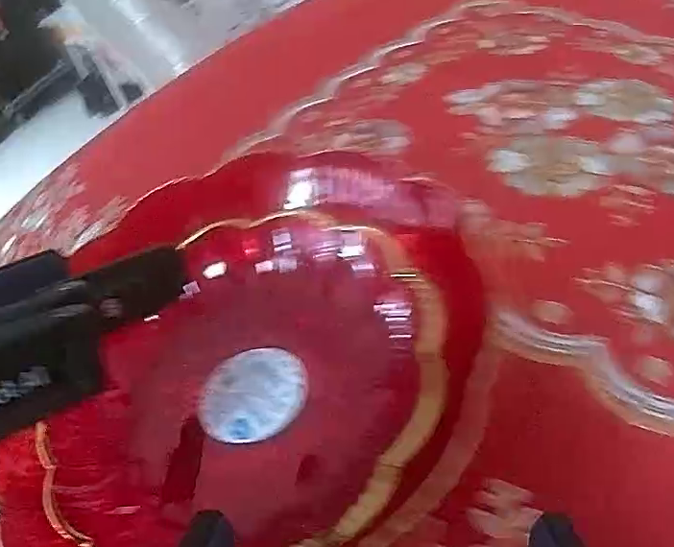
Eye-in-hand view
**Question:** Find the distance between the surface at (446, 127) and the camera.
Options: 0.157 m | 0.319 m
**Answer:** 0.319 m

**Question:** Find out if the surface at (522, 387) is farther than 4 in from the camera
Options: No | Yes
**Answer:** Yes

